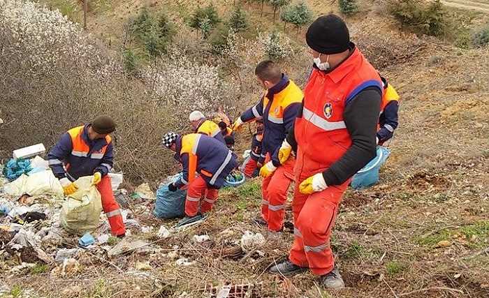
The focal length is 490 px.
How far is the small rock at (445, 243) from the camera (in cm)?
380.7
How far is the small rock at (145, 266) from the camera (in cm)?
388.5
